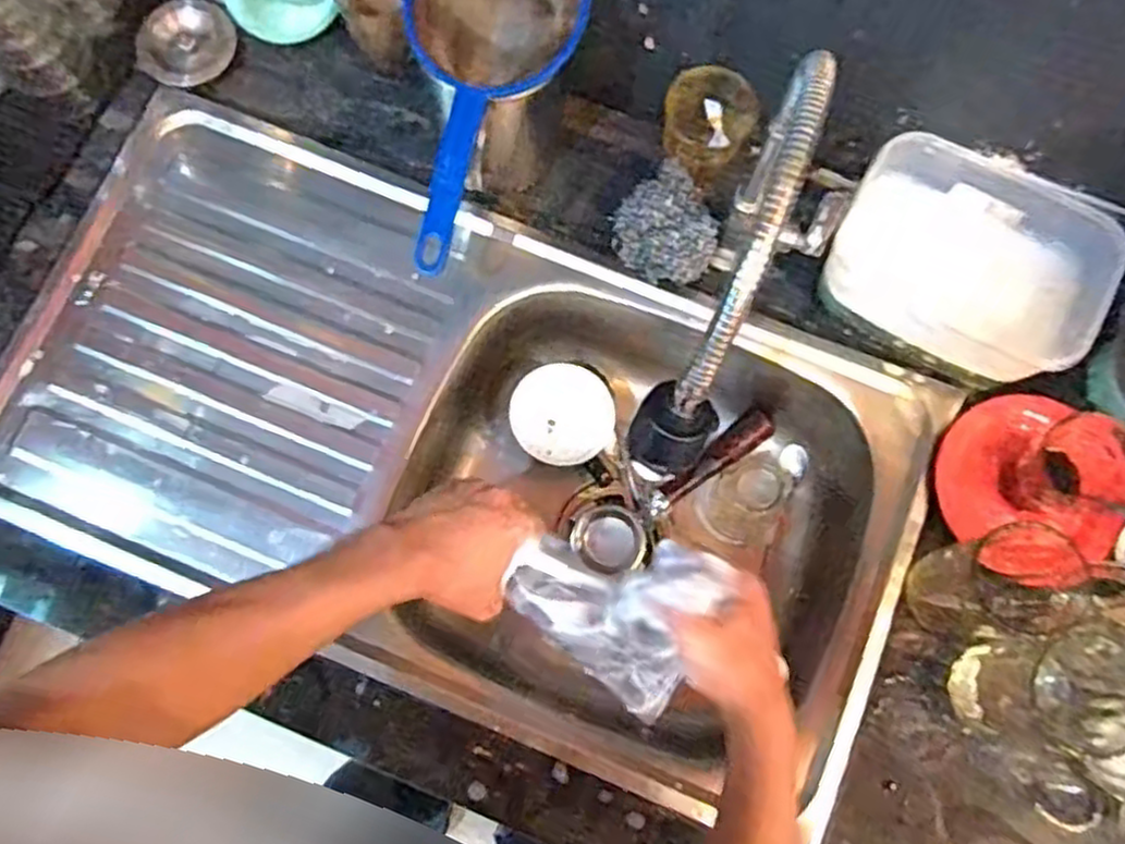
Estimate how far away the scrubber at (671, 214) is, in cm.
64.8
